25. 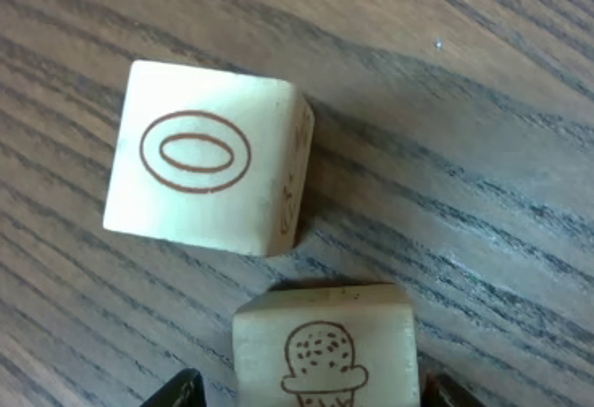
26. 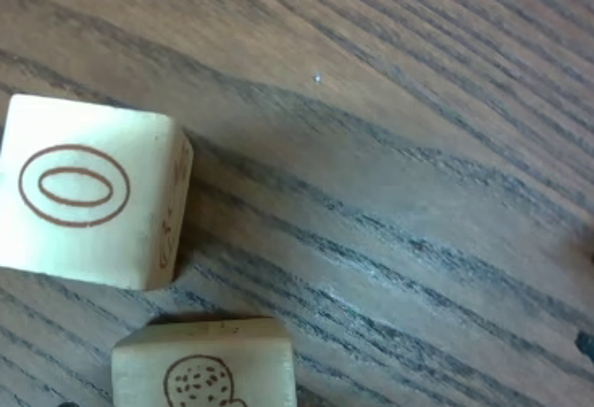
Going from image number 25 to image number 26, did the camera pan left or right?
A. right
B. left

A

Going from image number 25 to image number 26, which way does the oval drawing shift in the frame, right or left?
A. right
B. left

B

